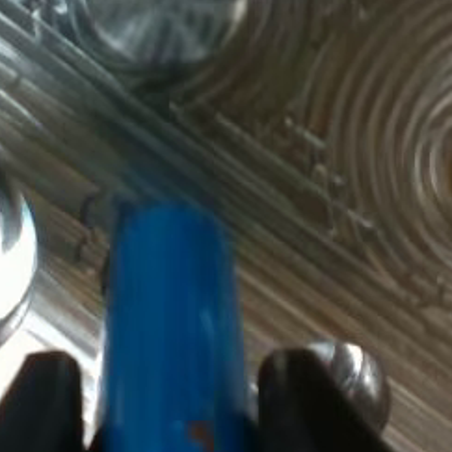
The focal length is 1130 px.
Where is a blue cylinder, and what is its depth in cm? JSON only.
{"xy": [179, 432], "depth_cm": 10.3}
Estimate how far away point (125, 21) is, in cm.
16.5
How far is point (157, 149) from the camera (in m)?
0.17
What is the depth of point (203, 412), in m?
0.11
